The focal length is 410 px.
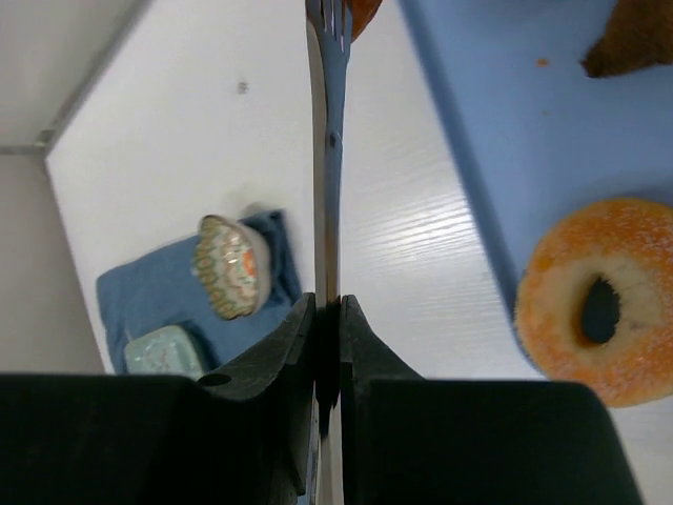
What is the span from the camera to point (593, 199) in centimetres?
21.0

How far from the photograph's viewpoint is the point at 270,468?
0.062m

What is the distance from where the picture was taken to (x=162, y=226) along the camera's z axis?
1.680 ft

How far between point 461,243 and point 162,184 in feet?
1.250

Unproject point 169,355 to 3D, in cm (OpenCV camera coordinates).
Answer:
(-23.0, 13.8, 53.7)

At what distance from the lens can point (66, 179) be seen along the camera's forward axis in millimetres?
707

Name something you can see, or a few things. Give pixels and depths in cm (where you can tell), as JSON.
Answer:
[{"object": "ring donut", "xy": [594, 300]}, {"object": "metal utensil", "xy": [328, 158], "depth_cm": 12.5}, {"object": "blue tray", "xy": [494, 104], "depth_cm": 23.4}, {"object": "small patterned bowl", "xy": [226, 269], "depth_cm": 41.0}]

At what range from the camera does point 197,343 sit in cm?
47.8

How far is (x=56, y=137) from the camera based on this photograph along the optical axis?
2.307 feet

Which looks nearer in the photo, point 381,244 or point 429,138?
point 429,138

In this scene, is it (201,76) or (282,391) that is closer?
(282,391)

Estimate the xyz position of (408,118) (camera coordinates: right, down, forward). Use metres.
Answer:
(0.041, -0.087, 0.272)

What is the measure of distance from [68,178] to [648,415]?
82.3cm

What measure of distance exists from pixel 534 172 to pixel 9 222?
0.908 meters

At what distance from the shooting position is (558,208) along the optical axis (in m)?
0.222

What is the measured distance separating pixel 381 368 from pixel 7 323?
906 millimetres

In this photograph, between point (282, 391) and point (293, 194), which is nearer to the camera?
point (282, 391)

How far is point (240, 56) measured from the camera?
1.207ft
